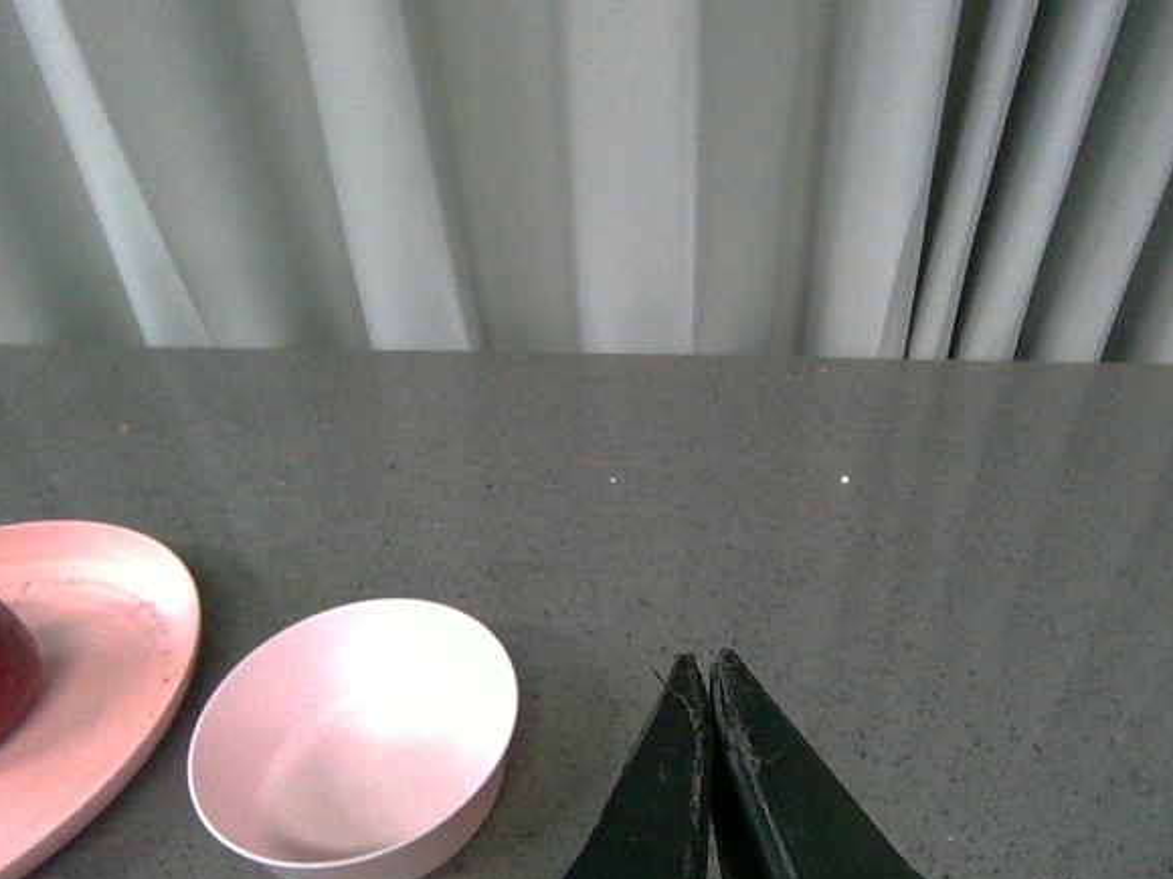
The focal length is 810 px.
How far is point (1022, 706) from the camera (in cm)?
36.0
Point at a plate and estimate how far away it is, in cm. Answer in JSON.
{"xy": [108, 605], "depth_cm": 40.7}
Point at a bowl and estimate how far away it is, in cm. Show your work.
Pixel: (346, 758)
Endpoints: (287, 877), (425, 602)
Apparent span = sqrt((425 - 287)^2 + (877 - 602)^2) = 308 px
Actual span: about 12.3 cm
Distance from the camera = focal length * actual span / apparent span = 810 * 12.3 / 308 = 32.3 cm
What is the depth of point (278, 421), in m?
0.563
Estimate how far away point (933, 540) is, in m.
0.456
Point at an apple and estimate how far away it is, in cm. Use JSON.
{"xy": [15, 641], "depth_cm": 33.9}
